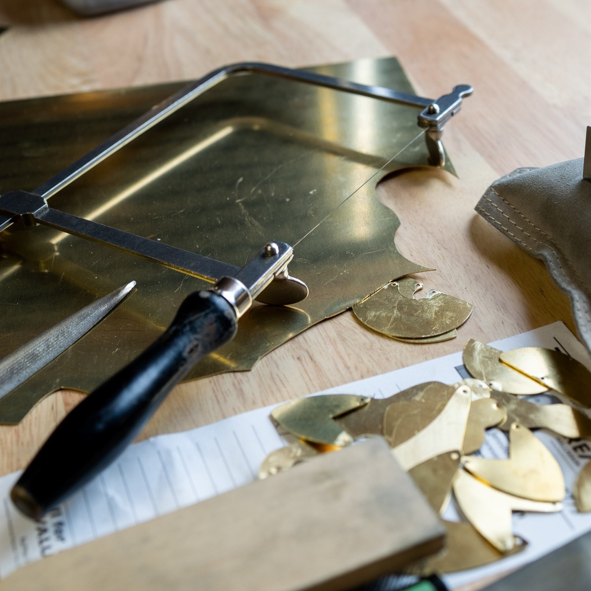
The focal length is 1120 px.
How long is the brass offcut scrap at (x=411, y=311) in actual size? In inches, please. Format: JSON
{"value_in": 1.6}
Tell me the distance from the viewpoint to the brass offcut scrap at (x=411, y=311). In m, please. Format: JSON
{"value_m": 0.384}
